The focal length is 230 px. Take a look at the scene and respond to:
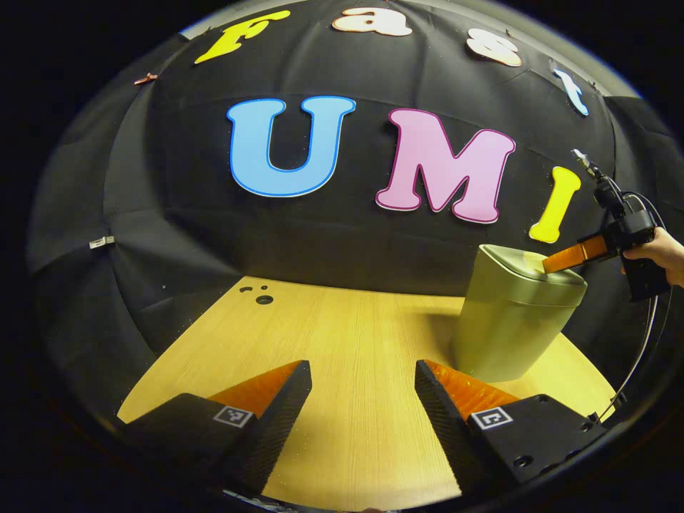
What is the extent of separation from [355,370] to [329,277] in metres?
0.343

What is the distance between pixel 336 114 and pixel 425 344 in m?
0.667

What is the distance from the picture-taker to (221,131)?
46.2 cm

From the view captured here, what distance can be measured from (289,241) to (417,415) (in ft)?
1.881

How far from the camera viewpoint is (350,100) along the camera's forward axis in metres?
0.428

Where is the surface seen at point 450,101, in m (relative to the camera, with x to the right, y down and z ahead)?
(0.264, -0.459, 0.406)

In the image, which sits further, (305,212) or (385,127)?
(305,212)

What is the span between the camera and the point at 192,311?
61.6 cm

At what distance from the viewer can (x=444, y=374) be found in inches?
4.38

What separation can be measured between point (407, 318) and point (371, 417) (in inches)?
13.91

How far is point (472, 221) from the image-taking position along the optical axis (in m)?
0.557

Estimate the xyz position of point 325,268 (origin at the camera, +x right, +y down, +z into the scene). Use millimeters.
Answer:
(-50, 39, 673)

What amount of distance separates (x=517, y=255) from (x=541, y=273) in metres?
0.101

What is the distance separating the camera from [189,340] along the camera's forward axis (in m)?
0.422

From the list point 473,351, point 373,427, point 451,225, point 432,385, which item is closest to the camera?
point 432,385

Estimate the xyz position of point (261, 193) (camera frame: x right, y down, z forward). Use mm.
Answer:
(-211, -185, 545)

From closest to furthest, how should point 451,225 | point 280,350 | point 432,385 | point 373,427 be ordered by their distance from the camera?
point 432,385 → point 373,427 → point 280,350 → point 451,225

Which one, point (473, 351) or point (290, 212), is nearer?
point (473, 351)

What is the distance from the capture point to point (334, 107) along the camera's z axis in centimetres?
43.7

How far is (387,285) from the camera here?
68.4 cm

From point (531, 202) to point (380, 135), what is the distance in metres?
0.499

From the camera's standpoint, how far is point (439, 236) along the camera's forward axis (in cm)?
58.9
